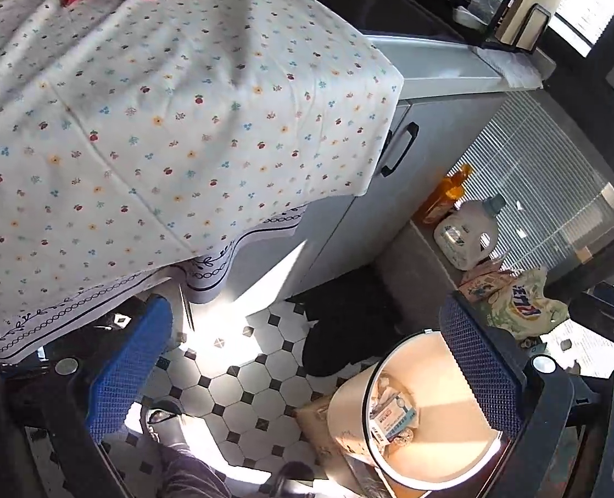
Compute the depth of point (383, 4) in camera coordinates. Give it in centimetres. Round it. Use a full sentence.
From the lens, point (383, 4) is about 57 centimetres away.
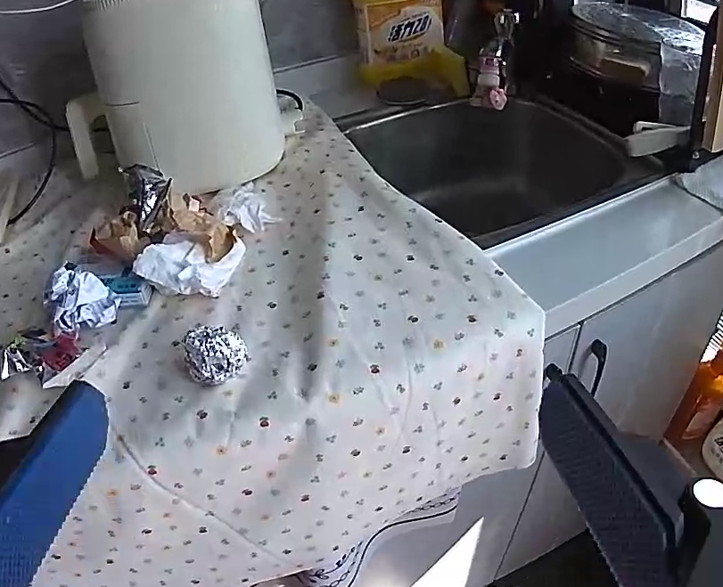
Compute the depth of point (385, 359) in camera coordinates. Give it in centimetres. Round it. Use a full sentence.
From the lens, point (385, 359) is about 41 centimetres away.
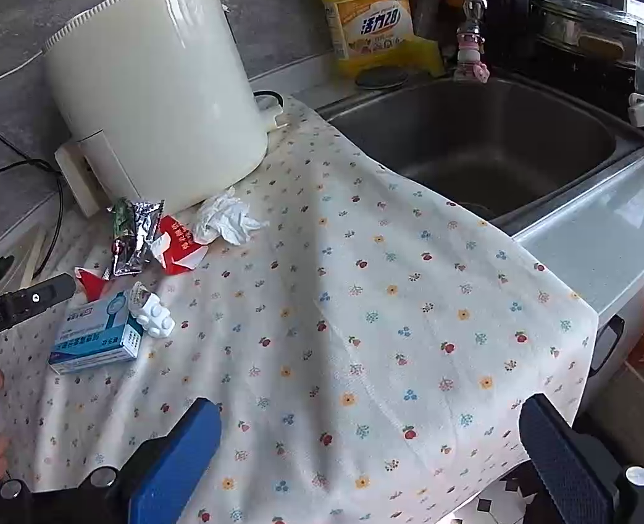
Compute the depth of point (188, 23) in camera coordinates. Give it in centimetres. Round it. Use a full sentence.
From the lens, point (188, 23) is about 29 centimetres away.
